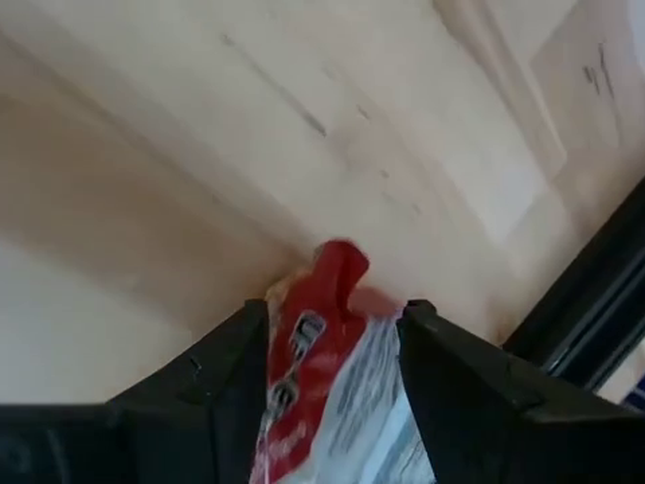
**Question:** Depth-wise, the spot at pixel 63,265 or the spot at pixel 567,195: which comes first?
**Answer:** spot at pixel 63,265

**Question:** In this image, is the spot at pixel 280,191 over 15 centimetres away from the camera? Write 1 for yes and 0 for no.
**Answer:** 0

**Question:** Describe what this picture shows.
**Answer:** A close, slightly blurry view shows a red-and-white packet between two black gripper fingers over a pale wooden surface, with a dark bar-like object at the right.

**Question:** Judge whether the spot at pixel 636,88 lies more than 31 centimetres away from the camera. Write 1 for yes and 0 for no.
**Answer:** 0

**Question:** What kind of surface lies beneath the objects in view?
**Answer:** A pale wooden surface

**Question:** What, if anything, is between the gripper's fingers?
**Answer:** A crinkly red-and-white packet is between the gripper's fingers.

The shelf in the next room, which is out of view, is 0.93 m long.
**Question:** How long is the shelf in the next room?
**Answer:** 0.93 m

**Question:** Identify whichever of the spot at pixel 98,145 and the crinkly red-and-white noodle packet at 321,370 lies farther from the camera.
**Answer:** crinkly red-and-white noodle packet at 321,370

